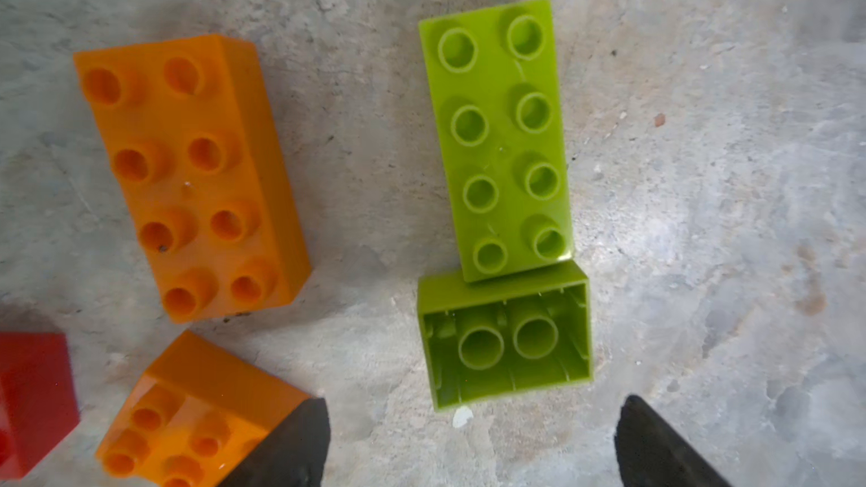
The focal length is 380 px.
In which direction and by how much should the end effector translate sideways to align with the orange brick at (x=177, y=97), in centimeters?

Left: 6.2 centimeters

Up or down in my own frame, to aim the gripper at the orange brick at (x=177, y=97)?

Up

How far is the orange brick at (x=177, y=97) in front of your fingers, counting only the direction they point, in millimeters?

17 millimeters

